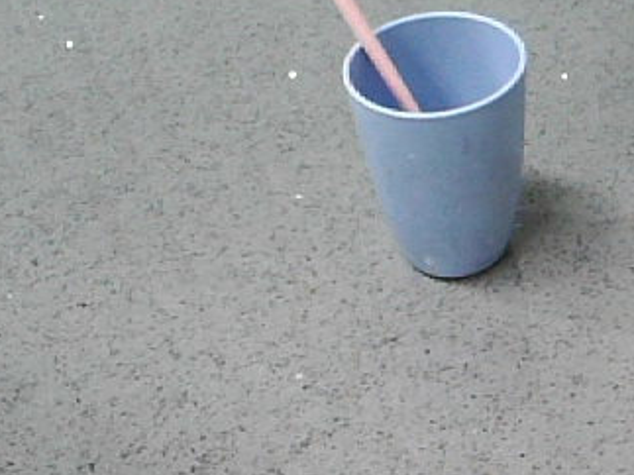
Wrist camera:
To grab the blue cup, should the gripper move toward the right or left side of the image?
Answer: right
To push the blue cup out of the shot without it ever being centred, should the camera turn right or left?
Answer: left
